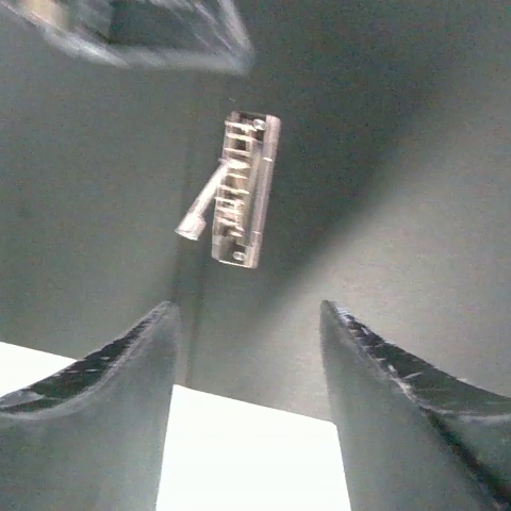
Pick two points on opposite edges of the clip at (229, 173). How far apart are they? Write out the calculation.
True size ≈ 9.9 cm
Edge pixels: (215, 259), (240, 112)
Size in pixels = √((240 − 215)² + (259 − 112)²) = 149 px
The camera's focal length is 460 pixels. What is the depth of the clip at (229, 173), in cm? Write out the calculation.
Depth = focal length × true size / size in pixels = 460 × 9.9 / 149 = 30.6 cm
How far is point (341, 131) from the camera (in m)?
0.285
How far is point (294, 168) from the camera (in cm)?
29.6
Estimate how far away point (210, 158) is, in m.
0.304
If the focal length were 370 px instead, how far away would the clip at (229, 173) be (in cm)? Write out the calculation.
Depth = focal length × true size / size in pixels = 370 × 9.9 / 149 = 24.6 cm
